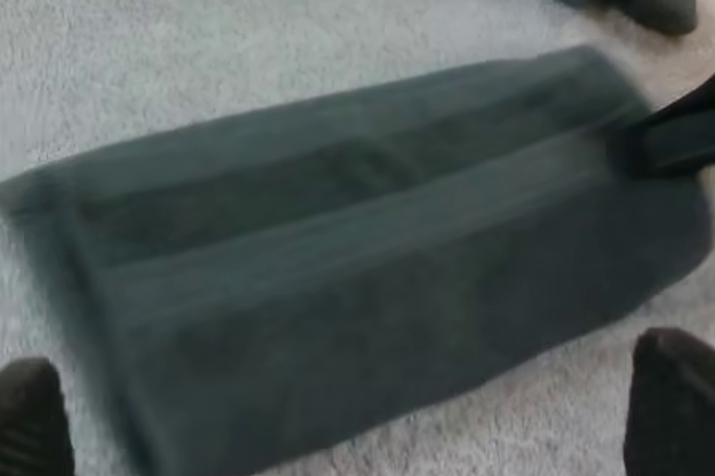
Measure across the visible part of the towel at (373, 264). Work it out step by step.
Actual size ≈ 13.8 cm
Opposite edges: (315, 100), (423, 405)
Size in pixels = √((423 − 315)² + (405 − 100)²) = 324 px
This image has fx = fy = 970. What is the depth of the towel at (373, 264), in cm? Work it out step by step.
Depth = focal length × actual size / size in pixels = 970 × 13.8 / 324 = 41.3 cm
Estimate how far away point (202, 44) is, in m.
0.419
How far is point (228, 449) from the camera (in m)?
0.333
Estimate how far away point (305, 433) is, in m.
0.347
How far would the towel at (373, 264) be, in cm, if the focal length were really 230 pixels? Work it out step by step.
Depth = focal length × actual size / size in pixels = 230 × 13.8 / 324 = 9.8 cm
